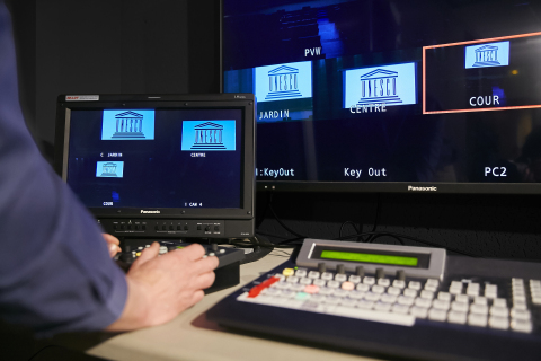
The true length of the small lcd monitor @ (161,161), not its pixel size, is 40 centimeters.
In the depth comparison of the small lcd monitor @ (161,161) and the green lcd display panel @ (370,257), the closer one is the green lcd display panel.
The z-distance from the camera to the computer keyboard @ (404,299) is 64 centimeters.
